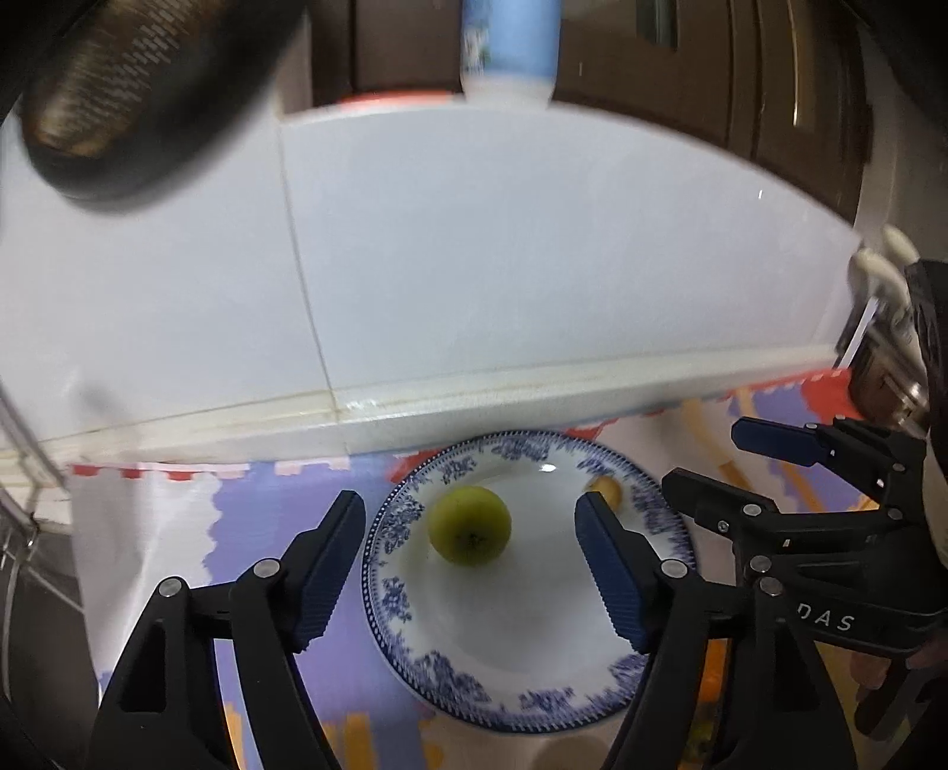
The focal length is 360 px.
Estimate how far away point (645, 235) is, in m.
0.213
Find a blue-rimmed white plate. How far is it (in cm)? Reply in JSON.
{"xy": [511, 645], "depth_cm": 17.5}
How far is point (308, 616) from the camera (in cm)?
6.2
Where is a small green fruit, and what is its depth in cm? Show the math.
Pixel: (468, 525)
Edges: (428, 526), (511, 526)
Apparent span = 511 - 428 = 83 px
True span ≈ 4.8 cm
Depth = focal length · true span / apparent span = 360 · 4.8 / 83 = 20.8 cm
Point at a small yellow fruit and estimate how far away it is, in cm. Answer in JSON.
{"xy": [614, 490], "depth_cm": 23.5}
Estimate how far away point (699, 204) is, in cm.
19.9
